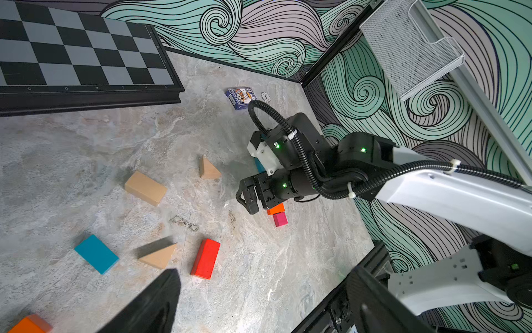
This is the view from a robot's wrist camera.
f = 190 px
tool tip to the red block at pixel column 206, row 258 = 11 in.
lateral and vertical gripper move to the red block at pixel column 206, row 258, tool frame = 4 in to the left; 8 in down.
